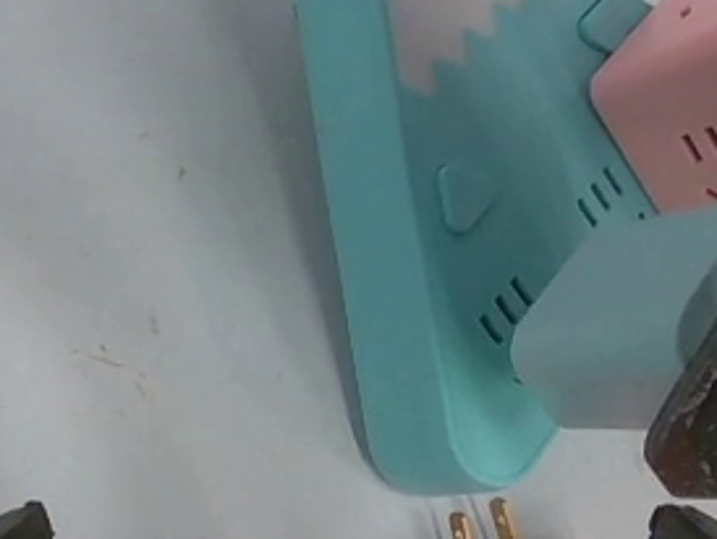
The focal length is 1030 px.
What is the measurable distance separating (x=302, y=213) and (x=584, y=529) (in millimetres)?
105

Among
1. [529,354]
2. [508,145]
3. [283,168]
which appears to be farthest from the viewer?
[283,168]

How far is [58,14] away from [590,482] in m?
0.170

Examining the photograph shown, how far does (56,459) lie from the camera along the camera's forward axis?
0.669ft

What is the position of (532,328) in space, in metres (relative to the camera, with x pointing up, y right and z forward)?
(-0.011, 0.033, 0.195)

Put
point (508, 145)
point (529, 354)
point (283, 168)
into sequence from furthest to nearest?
point (283, 168) → point (508, 145) → point (529, 354)

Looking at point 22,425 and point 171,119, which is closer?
point 22,425

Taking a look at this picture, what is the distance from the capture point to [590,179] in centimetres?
24.3

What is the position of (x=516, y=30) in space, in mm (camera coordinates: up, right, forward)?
(53, 36, 239)

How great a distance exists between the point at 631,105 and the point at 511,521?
0.099 meters

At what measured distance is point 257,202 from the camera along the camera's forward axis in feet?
0.804

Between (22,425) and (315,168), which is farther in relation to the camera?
(315,168)

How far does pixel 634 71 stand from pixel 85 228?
0.126 m

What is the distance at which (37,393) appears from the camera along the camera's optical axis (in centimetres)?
20.7

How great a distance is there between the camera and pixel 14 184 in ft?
0.728

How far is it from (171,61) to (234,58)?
0.016m

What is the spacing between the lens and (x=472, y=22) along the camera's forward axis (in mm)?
232

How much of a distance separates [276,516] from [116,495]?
35 mm

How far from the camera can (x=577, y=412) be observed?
0.193m

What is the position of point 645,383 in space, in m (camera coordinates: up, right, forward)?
(-0.020, 0.049, 0.174)

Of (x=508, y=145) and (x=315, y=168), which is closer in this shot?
(x=508, y=145)

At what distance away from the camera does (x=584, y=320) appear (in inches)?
7.27

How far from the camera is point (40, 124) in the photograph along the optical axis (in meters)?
0.230
